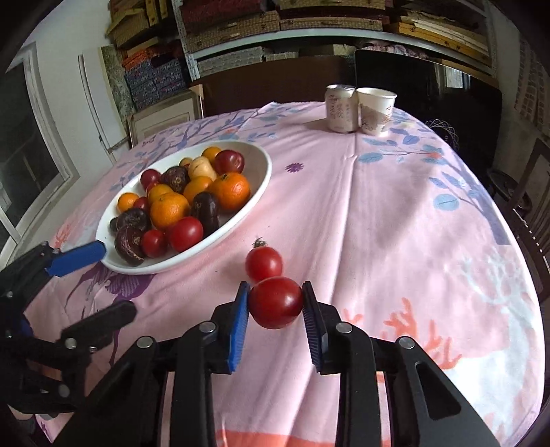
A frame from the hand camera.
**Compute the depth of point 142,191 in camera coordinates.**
~29.7 centimeters.

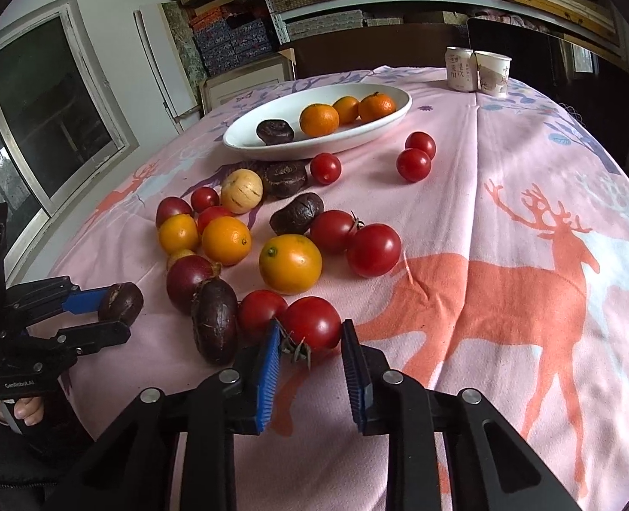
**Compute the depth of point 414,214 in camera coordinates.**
~18.5 centimeters.

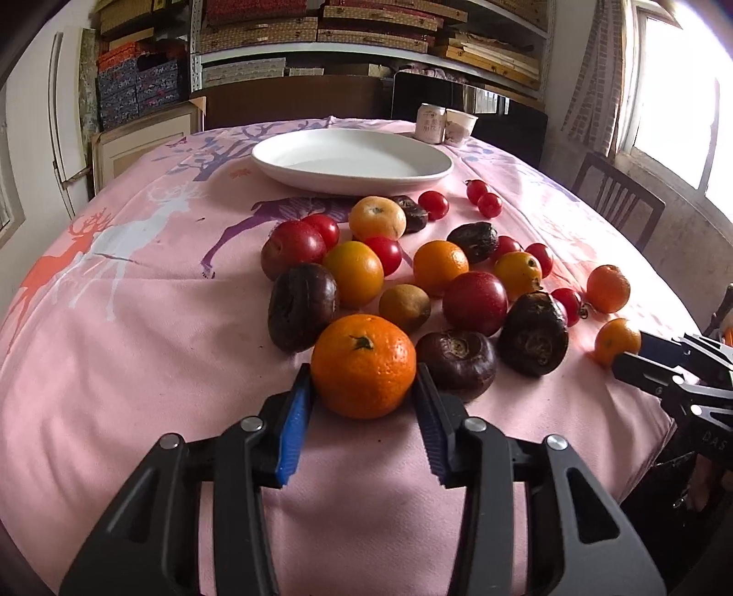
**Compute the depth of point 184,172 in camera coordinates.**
~33.5 centimeters.

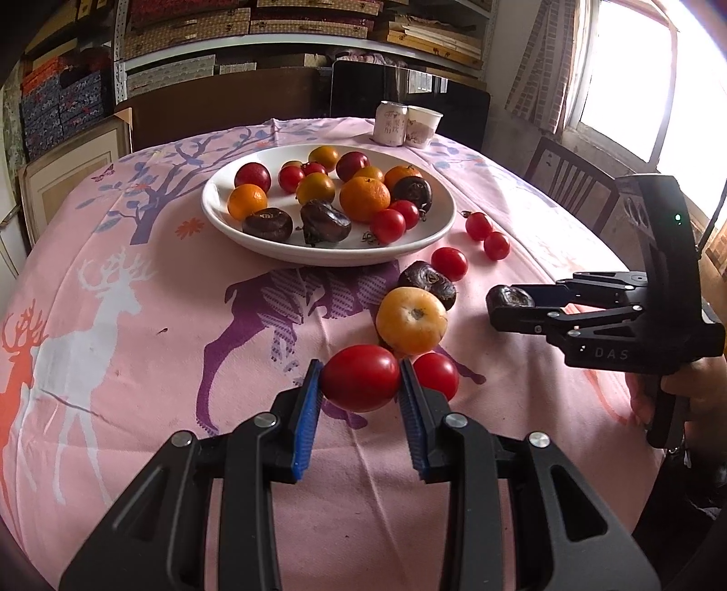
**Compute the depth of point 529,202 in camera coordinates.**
~39.4 centimeters.

